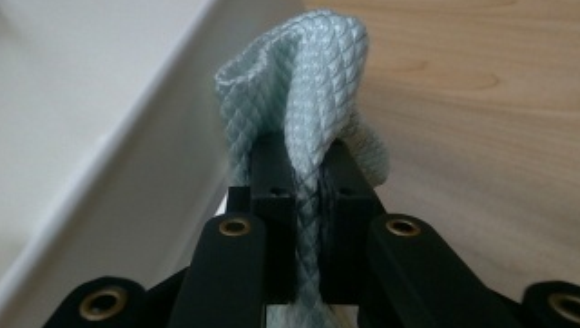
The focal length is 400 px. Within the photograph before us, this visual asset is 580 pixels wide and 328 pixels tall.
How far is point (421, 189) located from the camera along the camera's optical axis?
0.202m

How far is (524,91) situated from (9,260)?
0.344 meters

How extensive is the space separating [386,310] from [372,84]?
0.201 meters

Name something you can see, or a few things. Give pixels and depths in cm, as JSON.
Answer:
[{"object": "bin wall", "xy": [82, 67], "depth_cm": 26.4}, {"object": "pale blue cloth", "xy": [299, 67], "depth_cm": 9.8}]

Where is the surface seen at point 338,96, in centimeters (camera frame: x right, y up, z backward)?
(1.1, 1.6, -9.5)

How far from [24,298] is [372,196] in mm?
71

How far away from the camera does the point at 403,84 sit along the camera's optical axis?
0.802 feet

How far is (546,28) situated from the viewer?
0.754ft

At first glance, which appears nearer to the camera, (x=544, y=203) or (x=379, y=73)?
(x=544, y=203)

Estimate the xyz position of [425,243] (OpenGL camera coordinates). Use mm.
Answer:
(22, -13, -69)

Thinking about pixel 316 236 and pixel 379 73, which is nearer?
pixel 316 236

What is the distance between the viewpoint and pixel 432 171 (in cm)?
20.6

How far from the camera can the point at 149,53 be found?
24.1cm

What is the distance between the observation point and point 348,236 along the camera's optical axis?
3.08 inches

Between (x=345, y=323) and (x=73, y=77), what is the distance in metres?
0.271

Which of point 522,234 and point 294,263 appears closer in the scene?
point 294,263

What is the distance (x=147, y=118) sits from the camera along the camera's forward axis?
0.094 meters

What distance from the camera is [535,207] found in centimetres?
18.0
